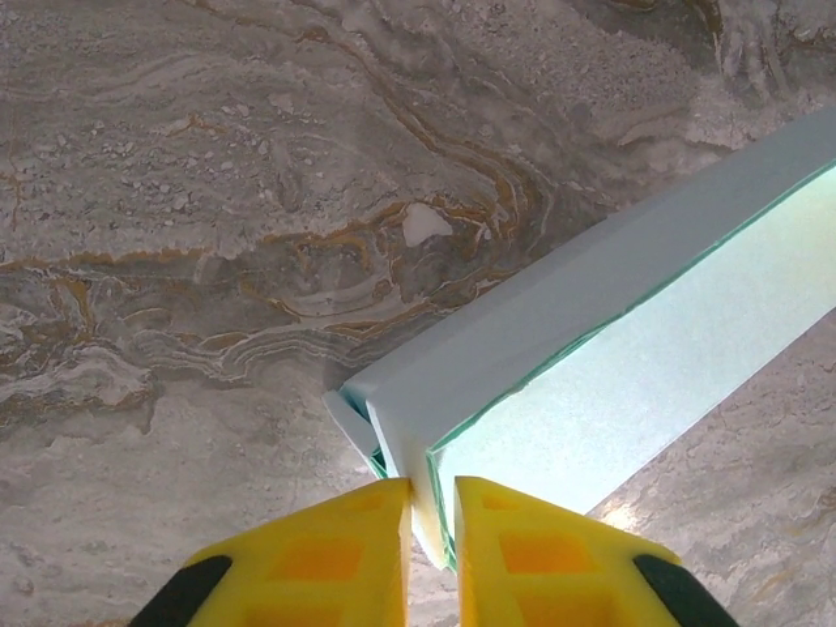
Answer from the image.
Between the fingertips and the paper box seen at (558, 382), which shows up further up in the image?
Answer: the paper box seen at (558, 382)
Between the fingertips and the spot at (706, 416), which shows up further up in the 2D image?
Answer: the spot at (706, 416)
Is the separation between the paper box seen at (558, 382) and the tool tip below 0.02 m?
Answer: nope
